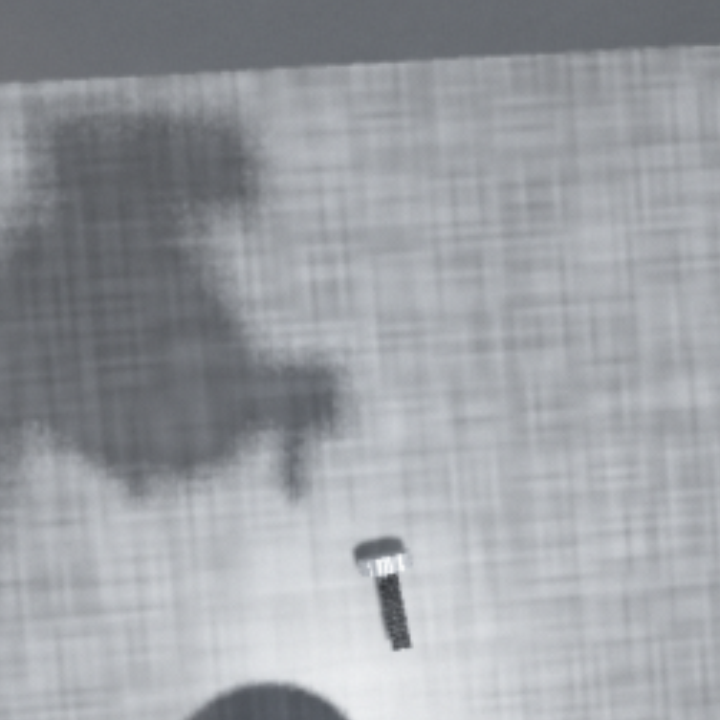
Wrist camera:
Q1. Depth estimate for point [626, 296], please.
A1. About 334 mm from the camera.

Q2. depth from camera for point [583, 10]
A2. 461 mm, roughly.

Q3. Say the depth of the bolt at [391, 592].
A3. 296 mm, roughly.

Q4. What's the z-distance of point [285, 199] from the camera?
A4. Maybe 325 mm.

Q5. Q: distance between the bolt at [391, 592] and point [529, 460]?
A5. About 73 mm apart.

